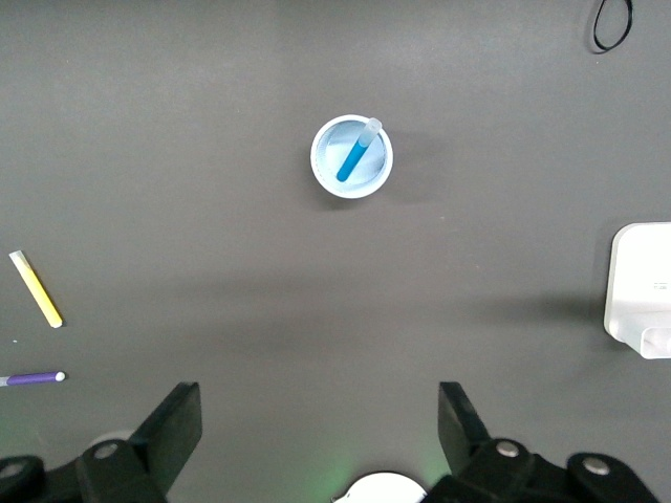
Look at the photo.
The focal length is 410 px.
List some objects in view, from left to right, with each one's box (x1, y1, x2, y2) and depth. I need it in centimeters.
purple marker: [0, 371, 66, 387], 67.2 cm
yellow marker: [9, 250, 63, 328], 61.8 cm
white round object: [310, 114, 393, 199], 52.2 cm
blue marker: [337, 118, 382, 182], 42.8 cm

